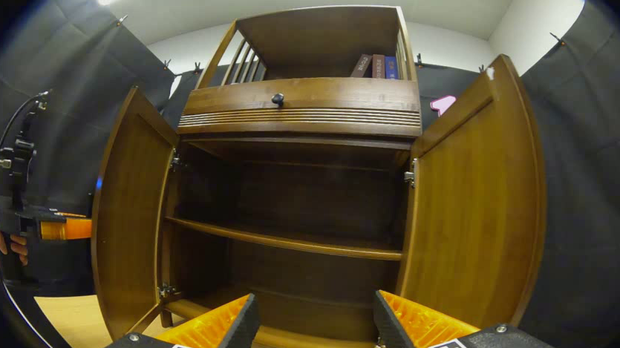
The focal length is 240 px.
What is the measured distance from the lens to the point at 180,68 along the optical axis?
1981 millimetres

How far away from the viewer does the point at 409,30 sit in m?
1.68

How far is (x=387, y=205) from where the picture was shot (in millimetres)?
754

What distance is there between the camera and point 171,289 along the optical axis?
1.618 ft

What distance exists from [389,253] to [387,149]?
9.05 inches

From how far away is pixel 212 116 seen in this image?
53.8cm

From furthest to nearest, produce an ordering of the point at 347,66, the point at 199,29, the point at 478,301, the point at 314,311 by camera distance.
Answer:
1. the point at 199,29
2. the point at 347,66
3. the point at 314,311
4. the point at 478,301

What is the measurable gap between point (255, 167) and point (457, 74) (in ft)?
3.80

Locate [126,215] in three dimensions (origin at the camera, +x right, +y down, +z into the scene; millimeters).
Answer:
(-358, 87, 353)

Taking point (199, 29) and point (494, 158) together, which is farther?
point (199, 29)

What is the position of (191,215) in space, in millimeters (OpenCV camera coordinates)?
(-338, 131, 604)

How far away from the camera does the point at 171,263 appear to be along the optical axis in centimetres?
51.3

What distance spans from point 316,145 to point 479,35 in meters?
2.46

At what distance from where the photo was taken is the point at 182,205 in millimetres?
569

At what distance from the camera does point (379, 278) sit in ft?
2.31

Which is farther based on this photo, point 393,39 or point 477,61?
point 477,61

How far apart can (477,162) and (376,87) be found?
1.134ft

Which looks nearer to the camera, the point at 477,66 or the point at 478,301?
the point at 478,301

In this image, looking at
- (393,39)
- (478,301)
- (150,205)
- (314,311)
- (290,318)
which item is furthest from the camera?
(393,39)

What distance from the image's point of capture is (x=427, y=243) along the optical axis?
28.7cm

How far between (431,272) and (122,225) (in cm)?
52.4

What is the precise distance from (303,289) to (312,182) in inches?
17.17

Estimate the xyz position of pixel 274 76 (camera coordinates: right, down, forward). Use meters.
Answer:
(-0.168, -0.524, 1.019)
